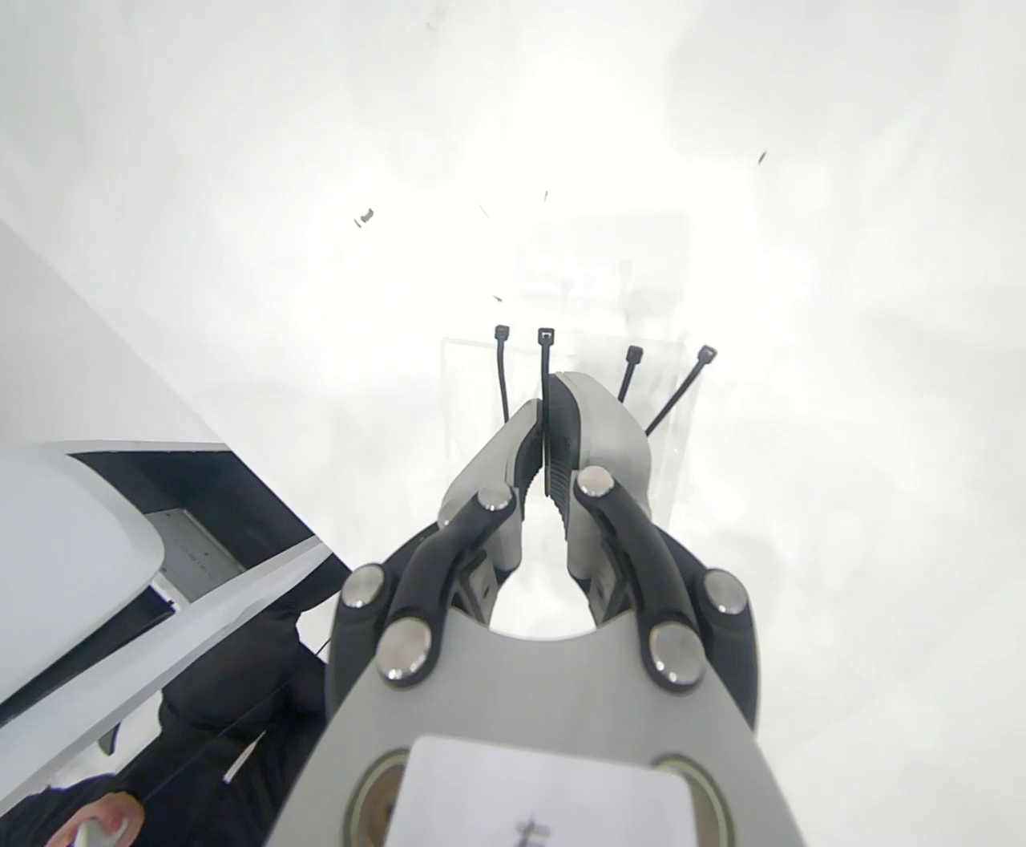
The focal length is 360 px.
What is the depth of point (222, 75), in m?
0.167
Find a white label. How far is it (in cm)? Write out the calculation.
Position in the image: (465, 792)
Endpoints: (400, 791), (688, 791)
Apparent span = 688 − 400 = 288 px
Actual span ≈ 3.4 cm
Depth = focal length × actual span / apparent span = 360 × 3.4 / 288 = 4.2 cm
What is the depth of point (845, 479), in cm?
14.4
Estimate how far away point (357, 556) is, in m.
0.252
